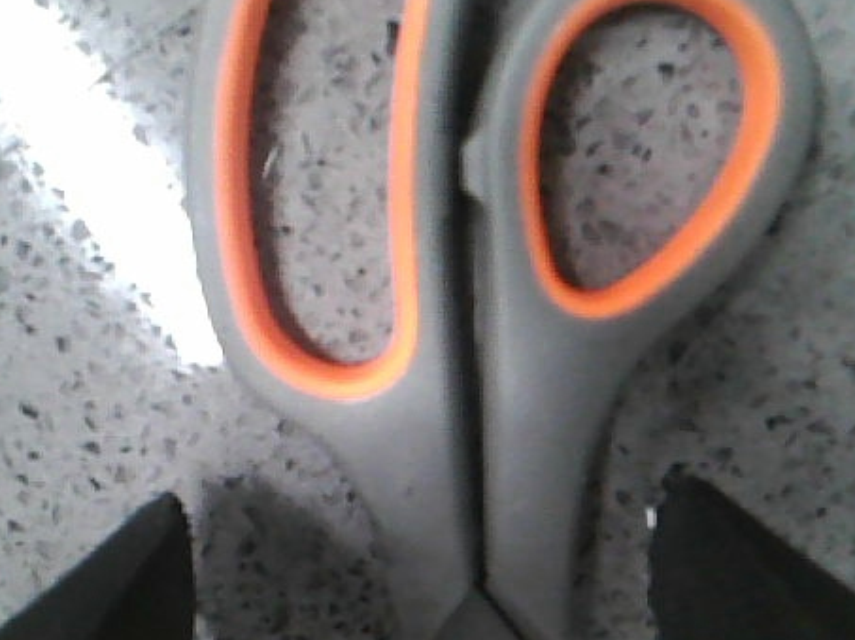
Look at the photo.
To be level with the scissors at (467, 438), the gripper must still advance 10 millimetres.
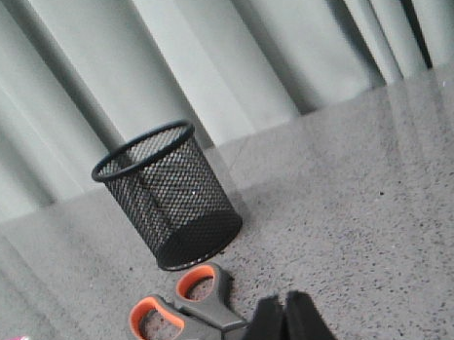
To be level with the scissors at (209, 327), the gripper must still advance 148 millimetres.
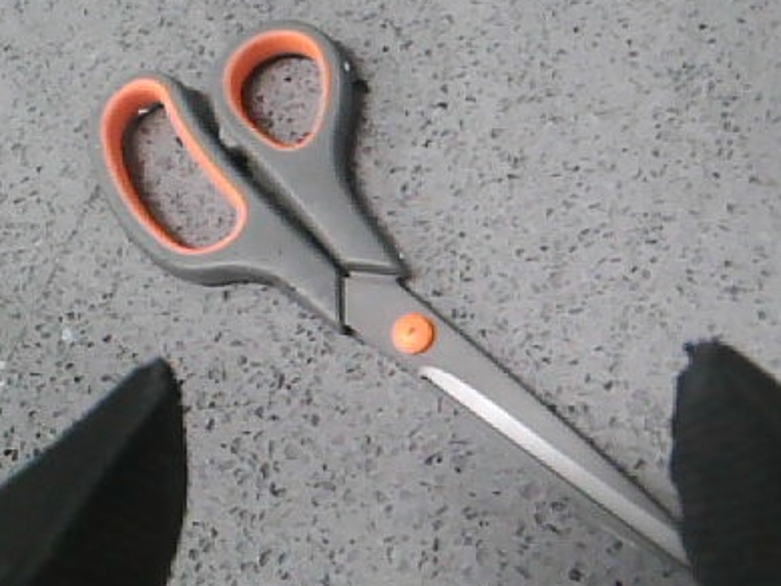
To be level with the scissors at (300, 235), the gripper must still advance 135 millimetres.
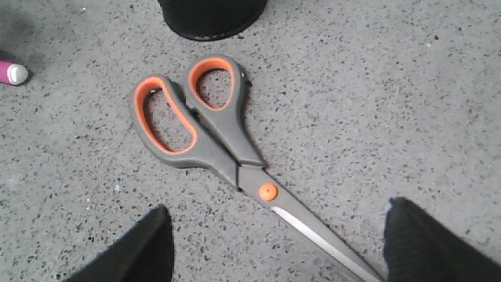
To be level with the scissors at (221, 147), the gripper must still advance 136 millimetres.
